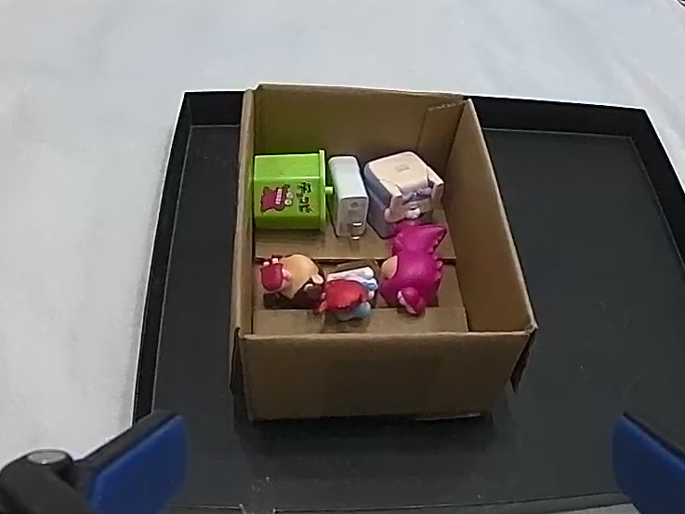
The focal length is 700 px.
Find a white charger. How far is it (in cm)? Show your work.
Location: (349, 197)
Edges: (345, 155), (353, 238)
Apparent span = √((353 − 345)² + (238 − 155)²) = 83 px
True span ≈ 5.9 cm
Depth = focal length × true span / apparent span = 700 × 5.9 / 83 = 49.8 cm
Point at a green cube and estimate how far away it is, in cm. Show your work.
Location: (288, 192)
Edges: (251, 195), (330, 190)
Apparent span = √((330 − 251)² + (195 − 190)²) = 79 px
True span ≈ 5.3 cm
Depth = focal length × true span / apparent span = 700 × 5.3 / 79 = 47.0 cm
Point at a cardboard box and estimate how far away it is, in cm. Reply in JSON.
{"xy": [383, 365], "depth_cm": 35.0}
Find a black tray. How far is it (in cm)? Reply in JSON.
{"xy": [605, 283], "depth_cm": 50.9}
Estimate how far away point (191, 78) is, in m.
0.614
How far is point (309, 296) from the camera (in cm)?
42.8
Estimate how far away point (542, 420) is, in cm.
43.2
